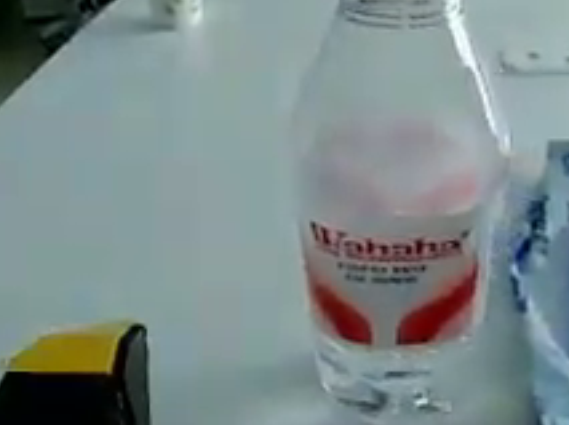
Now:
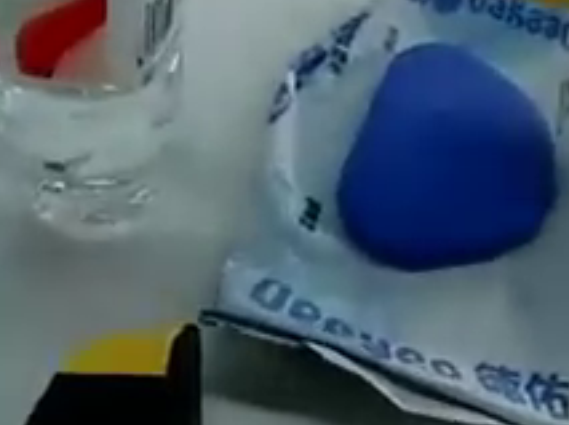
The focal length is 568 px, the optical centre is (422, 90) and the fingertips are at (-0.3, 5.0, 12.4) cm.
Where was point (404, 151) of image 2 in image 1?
out of view
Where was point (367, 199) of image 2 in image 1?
out of view
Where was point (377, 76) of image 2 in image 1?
out of view
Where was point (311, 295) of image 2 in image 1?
out of view
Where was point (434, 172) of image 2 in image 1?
out of view
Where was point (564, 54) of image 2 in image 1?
out of view
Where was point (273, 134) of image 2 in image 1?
[529, 321]
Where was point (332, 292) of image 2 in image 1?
out of view
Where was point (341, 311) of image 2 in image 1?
out of view
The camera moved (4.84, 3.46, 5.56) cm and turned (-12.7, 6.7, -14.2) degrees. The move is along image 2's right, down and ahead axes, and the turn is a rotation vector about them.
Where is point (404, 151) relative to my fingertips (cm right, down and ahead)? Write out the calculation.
In image 1: out of view, so can't triangulate
Depth ~ 19.6 cm
Right of the camera = (x - centre x) * depth / focal length = (404 - 422) * 19.6 / 568 = -0.6 cm
Down from the camera = (y - centre y) * depth / focal length = (151 - 90) * 19.6 / 568 = 2.1 cm
From the fingertips = (right, down, depth) - fingertips = (-0.6, 2.1, 19.6) - (-0.3, 5.0, 12.4) = (-0.3, -2.9, 7.2) cm
Is that point where the fingertips would close? no
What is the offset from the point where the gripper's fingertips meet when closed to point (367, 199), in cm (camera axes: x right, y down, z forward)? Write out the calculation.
In image 1: out of view, so can't triangulate
Depth ~ 17.5 cm
Right of the camera = (x - centre x) * depth / focal length = (367 - 422) * 17.5 / 568 = -1.7 cm
Down from the camera = (y - centre y) * depth / focal length = (199 - 90) * 17.5 / 568 = 3.4 cm
From the fingertips = (right, down, depth) - fingertips = (-1.7, 3.4, 17.5) - (-0.3, 5.0, 12.4) = (-1.4, -1.6, 5.1) cm
Is that point where the fingertips would close? no
